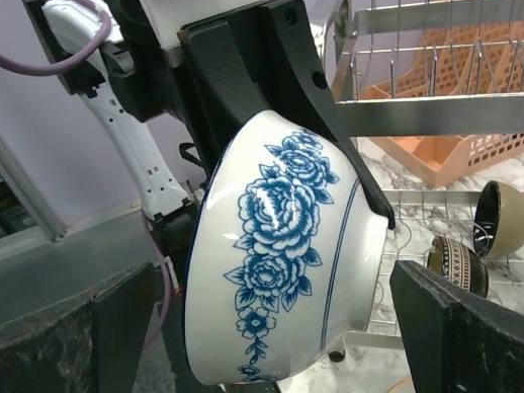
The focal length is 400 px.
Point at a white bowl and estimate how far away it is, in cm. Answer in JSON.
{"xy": [288, 242], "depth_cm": 12.6}
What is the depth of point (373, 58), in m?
0.943
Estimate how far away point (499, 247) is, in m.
0.537
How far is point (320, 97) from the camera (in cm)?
19.3
